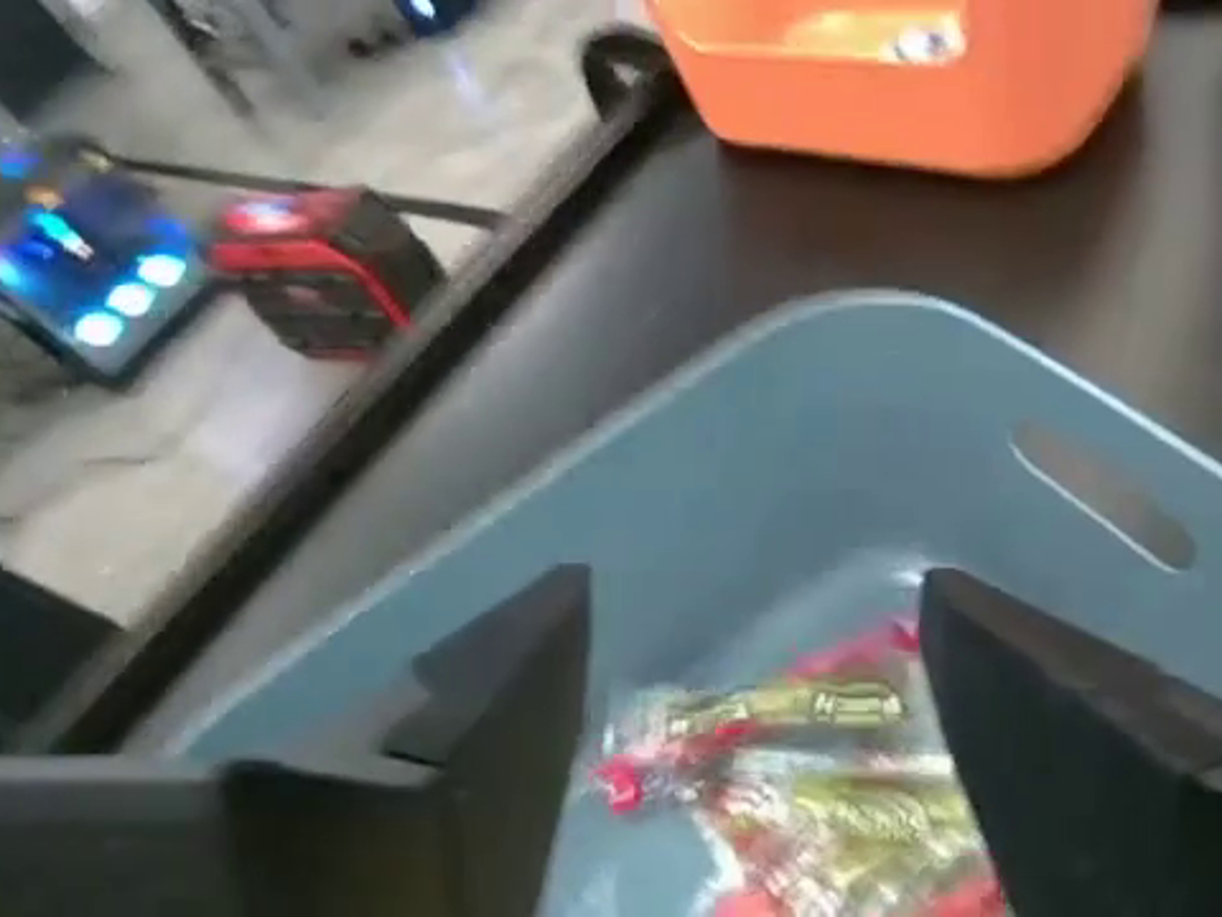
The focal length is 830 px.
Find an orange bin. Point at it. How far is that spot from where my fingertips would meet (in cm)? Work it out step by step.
Where the fingertips would meet: pixel (758, 612), depth ≈ 11.0 cm
Orange bin: pixel (966, 87), depth ≈ 39.2 cm
Forward = object depth - fingertip depth = 39.2 - 11.0 = 28.2 cm
Right of the fingertips ≈ 12.6 cm
Down from the fingertips ≈ -20.1 cm
Distance = √(forward² + right² + down²) = √(28.2² + 12.6² + (-20.1)²) = 36.9 cm
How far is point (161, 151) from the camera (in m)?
3.27
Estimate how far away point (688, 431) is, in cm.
25.9
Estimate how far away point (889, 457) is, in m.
0.29
